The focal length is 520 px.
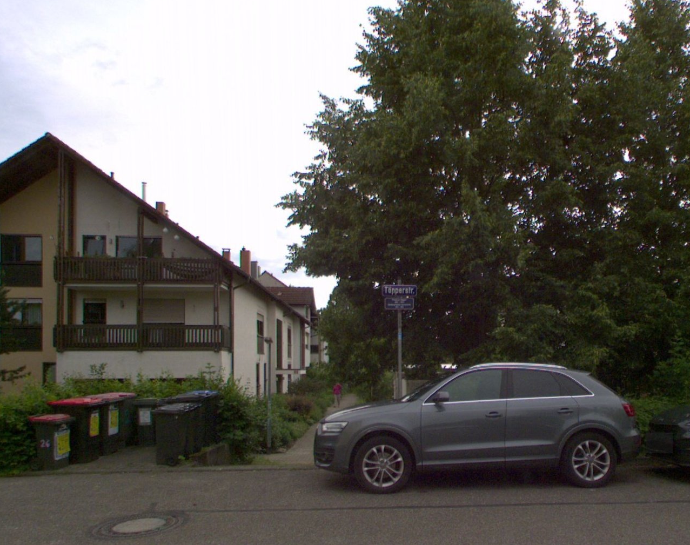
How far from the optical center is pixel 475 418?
20.0 ft

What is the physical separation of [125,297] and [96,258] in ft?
6.72

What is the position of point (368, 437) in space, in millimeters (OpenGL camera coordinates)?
(324, -2054, -6438)

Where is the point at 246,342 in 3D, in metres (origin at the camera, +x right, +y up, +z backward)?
(-4.78, -3.57, -27.34)

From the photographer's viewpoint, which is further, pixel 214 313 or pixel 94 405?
pixel 214 313

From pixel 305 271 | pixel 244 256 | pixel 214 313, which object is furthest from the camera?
pixel 244 256

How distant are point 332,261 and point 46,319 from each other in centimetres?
1800

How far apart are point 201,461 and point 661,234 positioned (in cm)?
1094

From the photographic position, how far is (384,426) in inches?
242

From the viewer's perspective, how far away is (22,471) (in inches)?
340

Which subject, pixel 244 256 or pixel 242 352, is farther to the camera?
pixel 244 256

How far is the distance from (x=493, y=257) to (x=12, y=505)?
761 centimetres

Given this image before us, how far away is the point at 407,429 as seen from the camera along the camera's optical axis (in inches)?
241

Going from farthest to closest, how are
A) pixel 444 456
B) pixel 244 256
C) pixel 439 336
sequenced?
pixel 244 256 → pixel 439 336 → pixel 444 456

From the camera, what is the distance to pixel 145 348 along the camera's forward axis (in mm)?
23043

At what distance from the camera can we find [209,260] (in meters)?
25.0

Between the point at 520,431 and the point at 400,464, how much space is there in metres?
1.54

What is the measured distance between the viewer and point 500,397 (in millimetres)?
6150

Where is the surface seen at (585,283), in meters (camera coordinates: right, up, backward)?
(5.57, -0.21, -11.49)

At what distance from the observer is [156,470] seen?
8.37 meters

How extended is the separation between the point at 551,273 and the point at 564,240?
2.84 ft

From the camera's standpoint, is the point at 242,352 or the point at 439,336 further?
the point at 242,352

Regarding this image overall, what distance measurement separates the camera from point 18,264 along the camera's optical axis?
2536 cm
